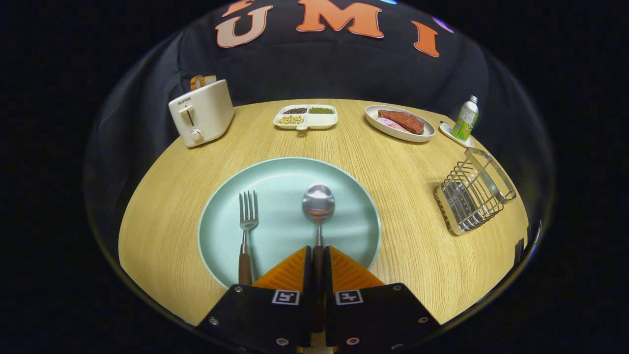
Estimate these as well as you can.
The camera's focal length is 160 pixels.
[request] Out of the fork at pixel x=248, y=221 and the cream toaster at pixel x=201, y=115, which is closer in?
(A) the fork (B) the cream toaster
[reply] A
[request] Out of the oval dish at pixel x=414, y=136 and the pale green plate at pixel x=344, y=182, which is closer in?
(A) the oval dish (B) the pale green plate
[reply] B
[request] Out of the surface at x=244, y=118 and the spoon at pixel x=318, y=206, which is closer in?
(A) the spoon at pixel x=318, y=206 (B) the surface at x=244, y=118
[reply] A
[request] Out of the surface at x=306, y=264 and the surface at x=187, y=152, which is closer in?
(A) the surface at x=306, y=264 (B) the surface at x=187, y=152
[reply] A
